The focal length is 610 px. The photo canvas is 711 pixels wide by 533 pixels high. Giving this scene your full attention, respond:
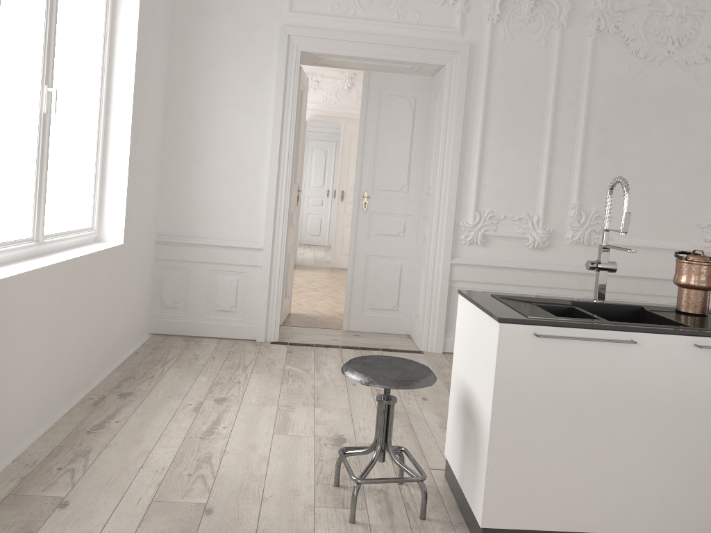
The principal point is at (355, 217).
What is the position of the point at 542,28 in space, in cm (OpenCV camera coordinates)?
(157, -159, 515)

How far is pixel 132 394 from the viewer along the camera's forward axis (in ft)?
11.9

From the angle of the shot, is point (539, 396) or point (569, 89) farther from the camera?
point (569, 89)

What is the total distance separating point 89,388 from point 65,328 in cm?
62

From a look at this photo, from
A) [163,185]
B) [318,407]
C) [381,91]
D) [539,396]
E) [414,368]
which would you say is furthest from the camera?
[381,91]

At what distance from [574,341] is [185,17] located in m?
4.04

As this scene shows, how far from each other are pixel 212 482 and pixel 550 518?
1.39 meters

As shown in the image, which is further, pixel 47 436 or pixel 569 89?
pixel 569 89

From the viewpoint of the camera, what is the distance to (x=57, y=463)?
2.70m

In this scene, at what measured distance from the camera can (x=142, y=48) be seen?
13.8 ft

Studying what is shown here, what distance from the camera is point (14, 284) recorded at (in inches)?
104

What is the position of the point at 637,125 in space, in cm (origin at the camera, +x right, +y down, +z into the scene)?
(241, -78, 525)

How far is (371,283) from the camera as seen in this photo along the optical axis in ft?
18.8

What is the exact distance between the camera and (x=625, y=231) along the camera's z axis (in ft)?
8.70

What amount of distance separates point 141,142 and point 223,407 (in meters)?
1.99

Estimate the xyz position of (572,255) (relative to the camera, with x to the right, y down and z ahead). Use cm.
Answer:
(186, 32, 526)

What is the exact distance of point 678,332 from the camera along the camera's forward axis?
2278 mm

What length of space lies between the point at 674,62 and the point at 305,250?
8773 millimetres

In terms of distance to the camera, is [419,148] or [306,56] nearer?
[306,56]

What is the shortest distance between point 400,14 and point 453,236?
189cm

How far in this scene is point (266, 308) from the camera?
5061 millimetres

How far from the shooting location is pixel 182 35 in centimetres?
496

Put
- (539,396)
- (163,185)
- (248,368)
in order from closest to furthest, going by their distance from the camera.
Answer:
1. (539,396)
2. (248,368)
3. (163,185)
